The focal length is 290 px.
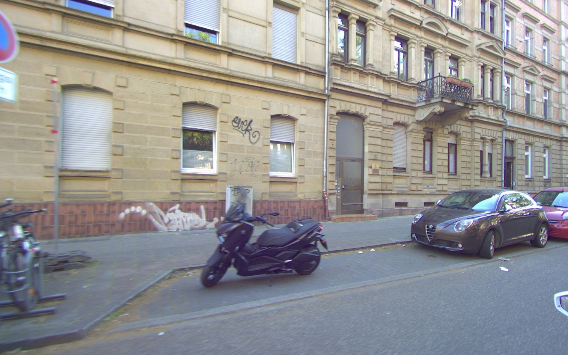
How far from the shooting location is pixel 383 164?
1237 centimetres

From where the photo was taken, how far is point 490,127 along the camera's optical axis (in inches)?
635

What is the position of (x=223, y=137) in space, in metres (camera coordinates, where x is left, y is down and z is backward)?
(1.94, -1.28, -9.07)

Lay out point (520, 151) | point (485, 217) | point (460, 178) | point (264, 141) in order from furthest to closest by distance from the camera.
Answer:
1. point (520, 151)
2. point (460, 178)
3. point (264, 141)
4. point (485, 217)

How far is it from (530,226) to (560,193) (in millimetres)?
3921

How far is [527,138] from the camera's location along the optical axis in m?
18.4

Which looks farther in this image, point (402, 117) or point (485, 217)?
point (402, 117)

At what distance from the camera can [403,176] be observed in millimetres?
13127

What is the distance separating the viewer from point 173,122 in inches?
330

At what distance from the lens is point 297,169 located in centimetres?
1038

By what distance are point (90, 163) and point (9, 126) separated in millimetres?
1726

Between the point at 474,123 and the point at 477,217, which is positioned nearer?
the point at 477,217

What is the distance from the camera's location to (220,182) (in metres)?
9.06

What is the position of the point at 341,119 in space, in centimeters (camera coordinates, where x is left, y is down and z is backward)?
(-214, -225, -1137)

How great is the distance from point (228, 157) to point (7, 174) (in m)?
5.22

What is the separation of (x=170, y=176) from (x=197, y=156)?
1099 millimetres

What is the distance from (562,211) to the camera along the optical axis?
8.44 m

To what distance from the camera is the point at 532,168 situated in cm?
1861

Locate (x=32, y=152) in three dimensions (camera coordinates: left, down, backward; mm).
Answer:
(6006, -621, -6895)

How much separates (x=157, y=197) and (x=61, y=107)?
3122mm

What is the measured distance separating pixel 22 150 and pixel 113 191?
2.07 metres

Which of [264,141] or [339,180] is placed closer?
[264,141]

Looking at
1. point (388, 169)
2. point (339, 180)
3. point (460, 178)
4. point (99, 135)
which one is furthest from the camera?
point (460, 178)
